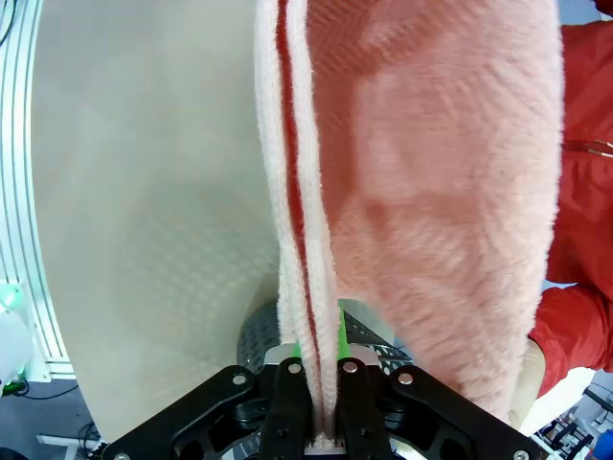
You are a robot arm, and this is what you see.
- What is the depth value of the spot at pixel (48, 198)?
- 0.401 metres
- what is distance between the spot at pixel (158, 31) and the spot at pixel (48, 198)
- 0.286 metres
- Can you measure the spot at pixel (147, 104) to the spot at pixel (29, 97)?
- 0.309 metres
- What's the distance to the spot at pixel (158, 31) from the camera position?
- 0.392 metres
- Could you check which is nearer to the camera, the spot at pixel (182, 291) or the spot at pixel (577, 374)?
- the spot at pixel (182, 291)
- Range to the spot at pixel (109, 396)?
- 0.501 metres
- Work out how far the spot at pixel (29, 97) is from the camera's viewpoint.
- 0.453 metres
